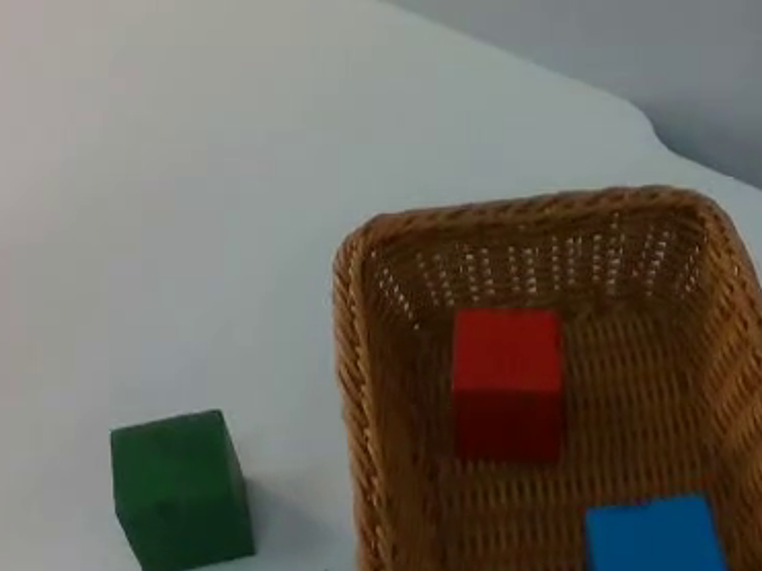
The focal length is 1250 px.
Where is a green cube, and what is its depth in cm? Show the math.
Pixel: (177, 481)
Endpoints: (164, 419), (195, 568)
Span in pixels = sqrt((195 - 164)^2 + (568 - 419)^2) = 152 px
True span ≈ 6.7 cm
Distance = focal length * true span / span in pixels = 1250 * 6.7 / 152 = 55.1 cm
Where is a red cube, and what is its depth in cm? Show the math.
Pixel: (506, 348)
Endpoints: (507, 311), (507, 459)
Span in pixels = 459 - 311 = 148 px
True span ≈ 6.8 cm
Distance = focal length * true span / span in pixels = 1250 * 6.8 / 148 = 57.4 cm
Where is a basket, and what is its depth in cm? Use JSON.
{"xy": [684, 399], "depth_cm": 61.0}
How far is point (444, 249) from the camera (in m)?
0.613
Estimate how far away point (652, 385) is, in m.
0.614
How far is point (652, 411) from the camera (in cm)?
60.5
